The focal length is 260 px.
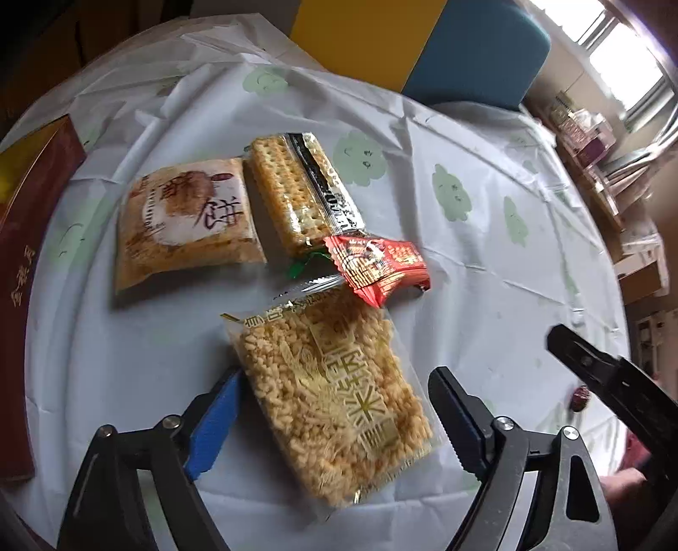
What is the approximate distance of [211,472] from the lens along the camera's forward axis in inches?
3.75

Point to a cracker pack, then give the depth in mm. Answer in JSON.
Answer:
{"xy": [296, 195], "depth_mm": 137}

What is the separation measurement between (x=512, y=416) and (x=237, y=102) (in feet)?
1.122

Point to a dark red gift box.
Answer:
[30, 237]

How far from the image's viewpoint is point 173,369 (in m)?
0.107

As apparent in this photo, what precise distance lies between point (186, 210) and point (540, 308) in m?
0.297

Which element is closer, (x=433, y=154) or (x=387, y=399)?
(x=387, y=399)

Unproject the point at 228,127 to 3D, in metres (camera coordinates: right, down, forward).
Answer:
(-0.085, -0.131, 0.160)

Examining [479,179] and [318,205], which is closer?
[318,205]

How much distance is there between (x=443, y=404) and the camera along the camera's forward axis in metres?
0.093

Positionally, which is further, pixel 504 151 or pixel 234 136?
pixel 504 151

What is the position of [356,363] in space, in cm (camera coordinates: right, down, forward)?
(0.9, 3.0, 11.5)

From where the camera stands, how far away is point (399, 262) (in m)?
0.134

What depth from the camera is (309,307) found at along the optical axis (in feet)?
0.378

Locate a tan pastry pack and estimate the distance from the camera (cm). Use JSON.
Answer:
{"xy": [186, 216], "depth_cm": 11.0}

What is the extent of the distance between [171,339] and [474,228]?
23.6cm

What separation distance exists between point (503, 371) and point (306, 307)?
0.158 meters

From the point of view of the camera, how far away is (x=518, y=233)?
8.81 inches

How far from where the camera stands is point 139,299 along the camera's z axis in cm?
11.0

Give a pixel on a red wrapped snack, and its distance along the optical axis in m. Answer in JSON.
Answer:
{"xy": [376, 266], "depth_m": 0.124}

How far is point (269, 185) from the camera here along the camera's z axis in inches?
5.30
